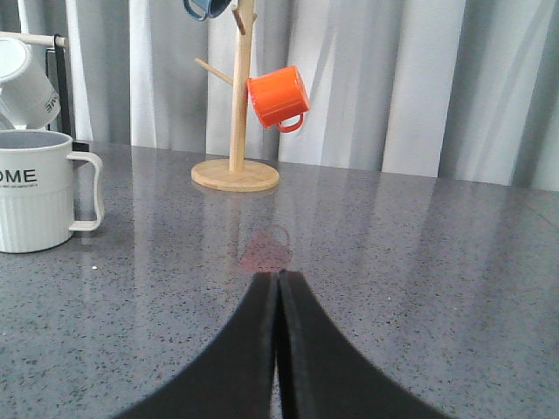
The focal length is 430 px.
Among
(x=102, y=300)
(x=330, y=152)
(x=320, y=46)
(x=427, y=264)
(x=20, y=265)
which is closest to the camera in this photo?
(x=102, y=300)

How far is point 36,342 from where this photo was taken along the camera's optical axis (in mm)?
285

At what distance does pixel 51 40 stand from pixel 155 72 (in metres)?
0.174

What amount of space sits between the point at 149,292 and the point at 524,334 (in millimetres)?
298

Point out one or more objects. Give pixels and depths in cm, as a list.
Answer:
- cup (37, 188): 37.2 cm

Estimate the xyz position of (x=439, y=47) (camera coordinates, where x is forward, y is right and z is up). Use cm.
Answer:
(66.6, 25.1, 23.3)

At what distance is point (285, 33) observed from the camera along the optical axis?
729 millimetres

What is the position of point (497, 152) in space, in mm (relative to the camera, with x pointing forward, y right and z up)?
(725, 369, 79)

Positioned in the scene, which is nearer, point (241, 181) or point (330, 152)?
point (241, 181)

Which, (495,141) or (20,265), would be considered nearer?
(20,265)

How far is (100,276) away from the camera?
366 mm

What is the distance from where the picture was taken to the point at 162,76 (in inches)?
29.44

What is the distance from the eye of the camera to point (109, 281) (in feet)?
1.182

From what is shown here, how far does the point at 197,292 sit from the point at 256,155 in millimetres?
447

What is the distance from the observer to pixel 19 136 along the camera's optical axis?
418 mm

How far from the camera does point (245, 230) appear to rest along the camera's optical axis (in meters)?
0.476

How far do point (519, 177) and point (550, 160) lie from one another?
0.180ft

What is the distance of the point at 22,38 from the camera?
1.919 feet
